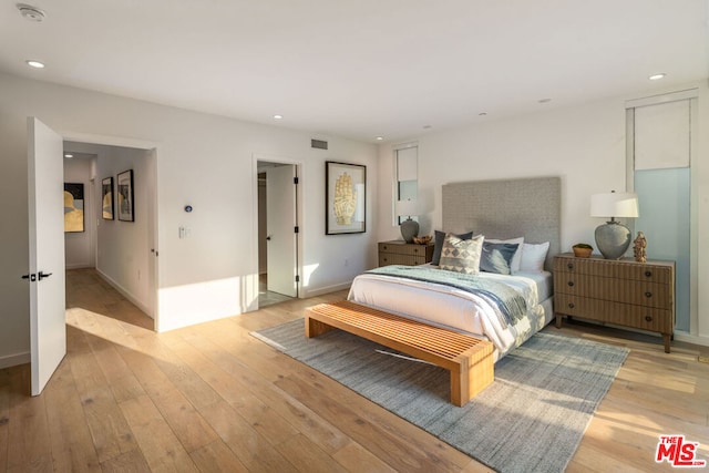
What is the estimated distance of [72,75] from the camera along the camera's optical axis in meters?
3.09

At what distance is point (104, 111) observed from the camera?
3521 mm

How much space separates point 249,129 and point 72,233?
20.2ft

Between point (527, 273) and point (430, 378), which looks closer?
point (430, 378)

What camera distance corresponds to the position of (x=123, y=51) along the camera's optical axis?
2641mm

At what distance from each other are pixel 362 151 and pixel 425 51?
3.42 meters

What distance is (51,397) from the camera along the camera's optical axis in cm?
256

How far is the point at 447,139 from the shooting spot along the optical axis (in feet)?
17.5

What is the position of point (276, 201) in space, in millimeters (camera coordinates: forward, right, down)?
(5598, -1240, -563)

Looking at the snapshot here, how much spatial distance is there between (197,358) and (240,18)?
9.17ft

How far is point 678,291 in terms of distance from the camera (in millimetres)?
3592

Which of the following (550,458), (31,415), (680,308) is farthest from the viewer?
(680,308)

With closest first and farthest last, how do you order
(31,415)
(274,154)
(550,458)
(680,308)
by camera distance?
(550,458), (31,415), (680,308), (274,154)

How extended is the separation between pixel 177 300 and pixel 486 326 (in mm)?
3363

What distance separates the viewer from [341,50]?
2.65m

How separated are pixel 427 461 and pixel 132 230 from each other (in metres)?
5.04

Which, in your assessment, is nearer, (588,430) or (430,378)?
(588,430)

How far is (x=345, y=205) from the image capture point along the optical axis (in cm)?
582

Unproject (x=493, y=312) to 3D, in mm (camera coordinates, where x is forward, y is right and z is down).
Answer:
(2900, 1144, 629)

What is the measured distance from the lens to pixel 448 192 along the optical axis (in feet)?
17.2

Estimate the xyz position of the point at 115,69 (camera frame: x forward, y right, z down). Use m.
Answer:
(2.95, -2.00, -1.40)

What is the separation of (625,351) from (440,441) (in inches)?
92.2

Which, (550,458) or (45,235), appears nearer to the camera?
(550,458)
